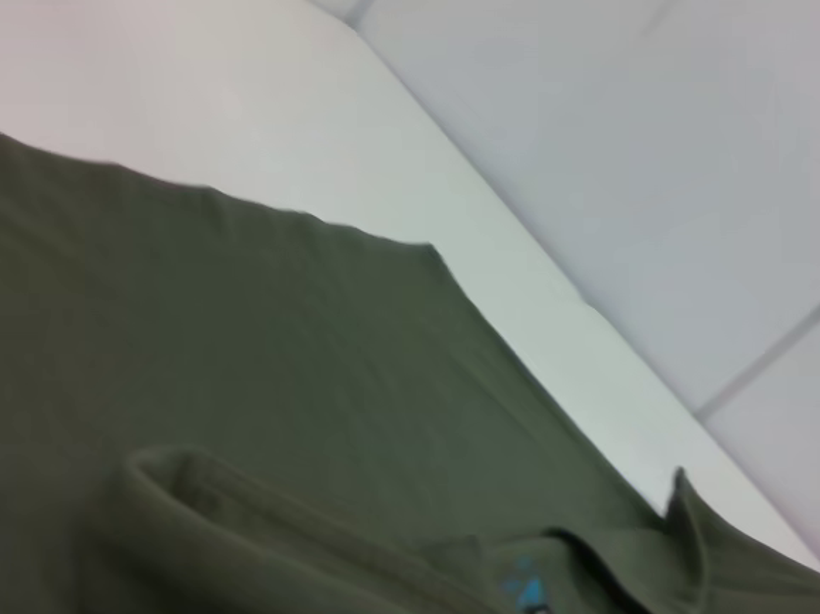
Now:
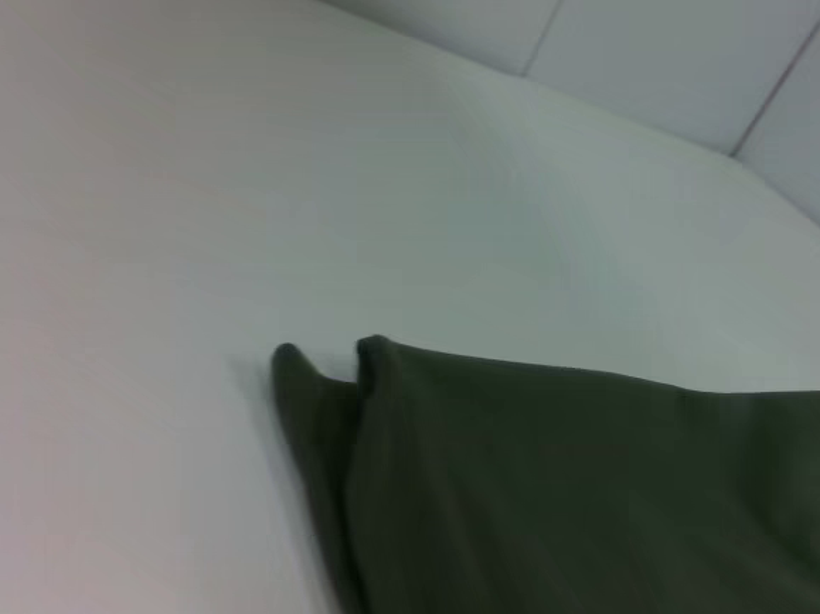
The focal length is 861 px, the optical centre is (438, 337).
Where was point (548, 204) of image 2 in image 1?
[108, 16]
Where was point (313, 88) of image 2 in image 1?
out of view
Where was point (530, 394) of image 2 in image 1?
[27, 191]
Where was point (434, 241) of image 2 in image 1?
out of view
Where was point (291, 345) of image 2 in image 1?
out of view
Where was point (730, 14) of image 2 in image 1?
out of view
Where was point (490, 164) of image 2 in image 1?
out of view
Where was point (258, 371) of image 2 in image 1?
out of view
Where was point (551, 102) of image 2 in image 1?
out of view
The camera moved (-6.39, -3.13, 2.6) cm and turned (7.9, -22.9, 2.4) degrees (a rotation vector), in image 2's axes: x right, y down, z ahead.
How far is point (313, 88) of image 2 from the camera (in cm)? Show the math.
Match in image 1: out of view, so can't triangulate
Depth by eye ~ 66.8 cm
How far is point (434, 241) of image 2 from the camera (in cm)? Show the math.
Match in image 1: out of view, so can't triangulate
Depth by eye ~ 53.1 cm
